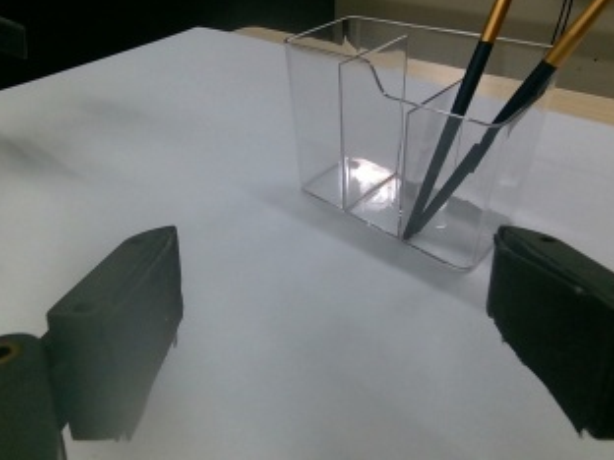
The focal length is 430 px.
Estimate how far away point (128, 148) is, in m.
0.371
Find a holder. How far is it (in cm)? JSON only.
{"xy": [355, 73], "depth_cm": 20.7}
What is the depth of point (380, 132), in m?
0.215
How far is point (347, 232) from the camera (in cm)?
26.0
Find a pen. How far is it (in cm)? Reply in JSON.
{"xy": [532, 87], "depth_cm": 18.6}
